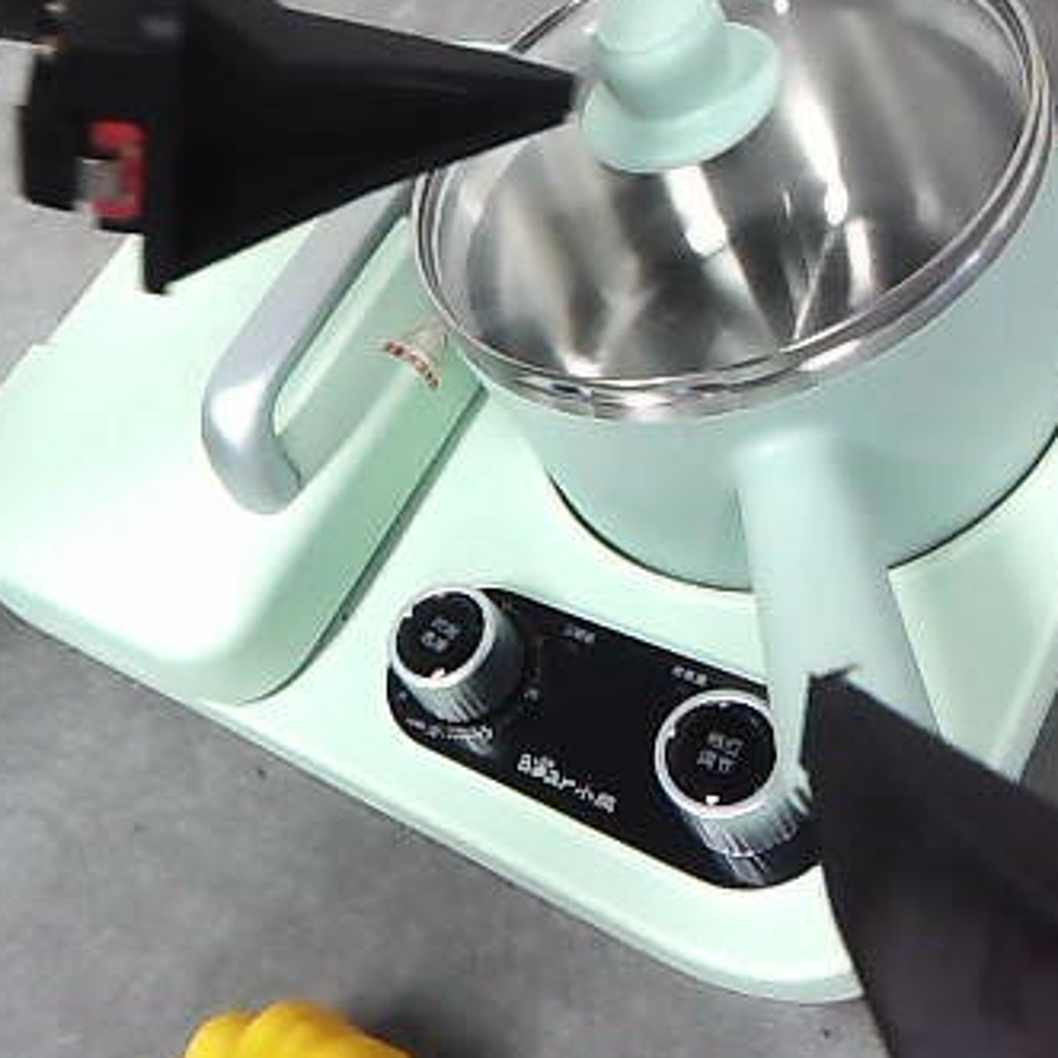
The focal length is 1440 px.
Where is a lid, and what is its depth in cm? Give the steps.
Pixel: (883, 75)
Edges: (444, 314), (1027, 23)
Apparent size = √((1027 - 444)² + (314 - 23)²) = 652 px
Physical size ≈ 15.3 cm
Depth = focal length · physical size / apparent size = 1440 · 15.3 / 652 = 33.8 cm
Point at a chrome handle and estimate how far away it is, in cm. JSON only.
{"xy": [250, 378], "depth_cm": 41.8}
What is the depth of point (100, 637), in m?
0.45
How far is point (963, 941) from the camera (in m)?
0.10
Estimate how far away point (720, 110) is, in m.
0.33
